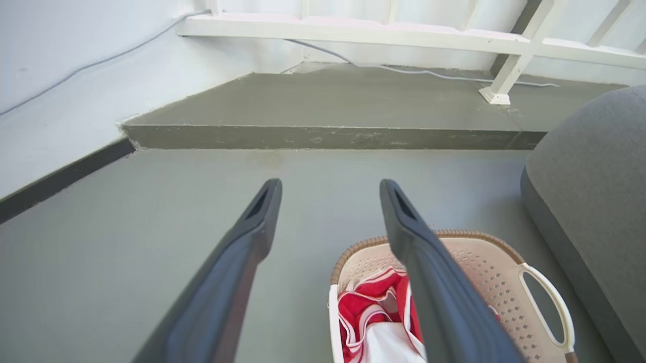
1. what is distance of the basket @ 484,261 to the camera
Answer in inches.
About 14.4 in.
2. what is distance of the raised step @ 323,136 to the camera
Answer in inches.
About 24.0 in.
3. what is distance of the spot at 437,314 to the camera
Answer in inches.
About 2.2 in.
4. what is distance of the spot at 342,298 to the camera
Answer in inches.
About 14.9 in.
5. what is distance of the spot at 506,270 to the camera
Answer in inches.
About 13.7 in.
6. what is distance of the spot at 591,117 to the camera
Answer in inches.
About 15.0 in.
